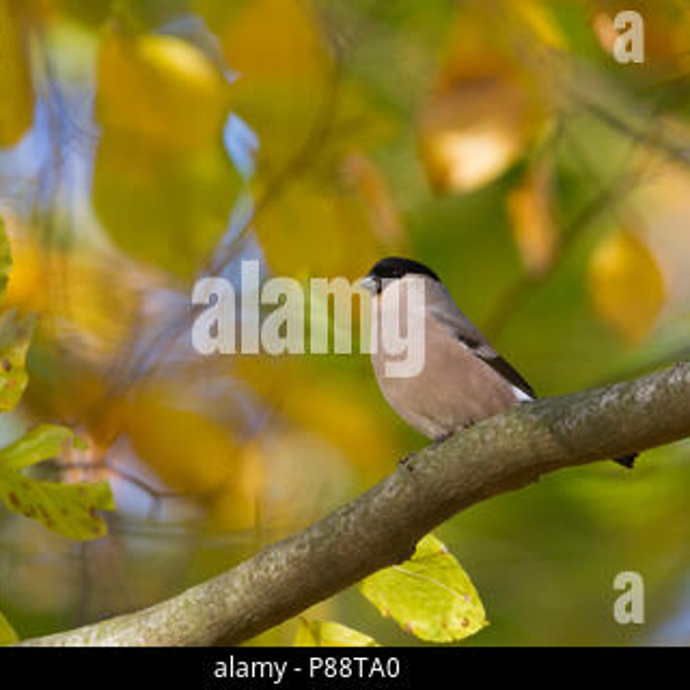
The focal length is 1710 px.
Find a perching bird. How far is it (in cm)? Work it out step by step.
Location: (445, 361)
Endpoints: (371, 270), (626, 466)
Apparent size = √((626 - 371)² + (466 - 270)²) = 322 px
True size ≈ 14.0 cm
Distance from the camera = focal length × true size / apparent size = 1710 × 14.0 / 322 = 74.3 cm
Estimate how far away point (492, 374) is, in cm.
75.2
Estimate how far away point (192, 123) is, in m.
0.654
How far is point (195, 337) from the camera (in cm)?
76.0
